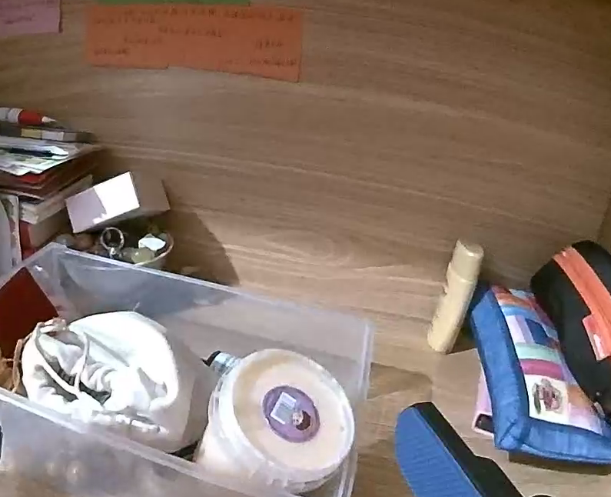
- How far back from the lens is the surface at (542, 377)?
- 303 millimetres
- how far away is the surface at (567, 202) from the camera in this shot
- 407 millimetres
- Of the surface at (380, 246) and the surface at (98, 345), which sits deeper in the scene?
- the surface at (380, 246)
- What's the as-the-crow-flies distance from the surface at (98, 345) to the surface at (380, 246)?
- 291 millimetres
